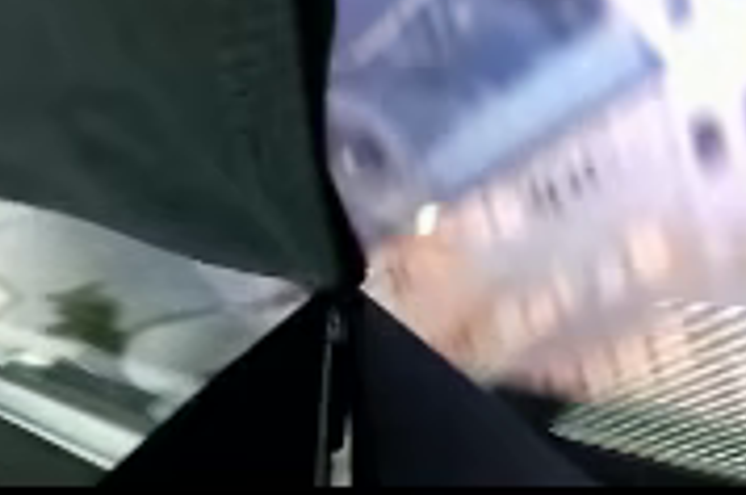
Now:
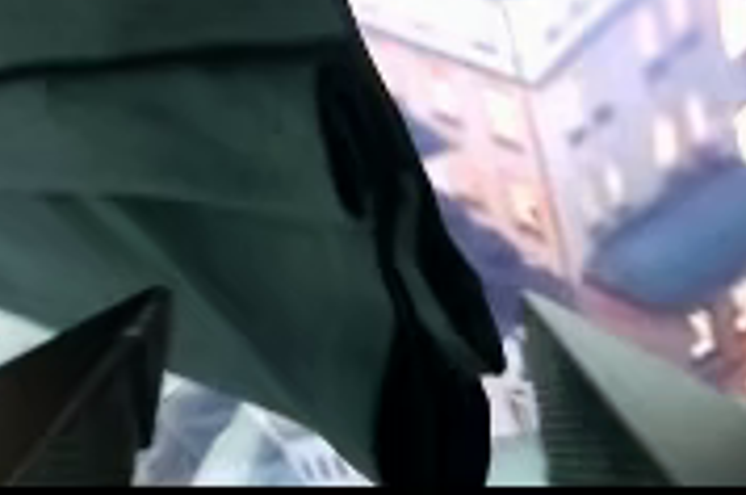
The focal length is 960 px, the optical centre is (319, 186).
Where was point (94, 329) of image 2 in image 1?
on the gripper
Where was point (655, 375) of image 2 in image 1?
on the gripper
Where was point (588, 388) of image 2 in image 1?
on the gripper
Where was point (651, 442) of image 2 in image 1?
on the gripper
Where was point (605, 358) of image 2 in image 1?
on the gripper
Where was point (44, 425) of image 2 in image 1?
on the gripper
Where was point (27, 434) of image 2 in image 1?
on the gripper
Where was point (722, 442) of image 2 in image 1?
on the gripper
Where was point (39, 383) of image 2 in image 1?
on the gripper
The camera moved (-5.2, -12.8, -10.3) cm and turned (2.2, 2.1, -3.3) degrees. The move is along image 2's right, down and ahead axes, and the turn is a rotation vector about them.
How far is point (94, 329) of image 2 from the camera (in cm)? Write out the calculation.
In image 1: it moves with the camera, so can't triangulate
Depth by eye ≈ 14.4 cm
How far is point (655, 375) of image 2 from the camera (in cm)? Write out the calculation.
In image 1: it moves with the camera, so can't triangulate
Depth by eye ≈ 12.8 cm
